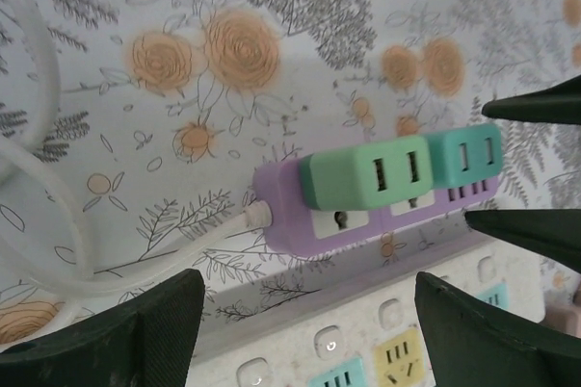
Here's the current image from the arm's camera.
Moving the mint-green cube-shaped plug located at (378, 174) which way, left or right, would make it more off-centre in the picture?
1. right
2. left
1
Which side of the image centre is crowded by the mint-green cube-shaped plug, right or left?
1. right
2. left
1
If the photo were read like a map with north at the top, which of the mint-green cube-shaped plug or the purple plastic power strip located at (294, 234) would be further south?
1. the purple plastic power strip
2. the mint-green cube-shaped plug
1
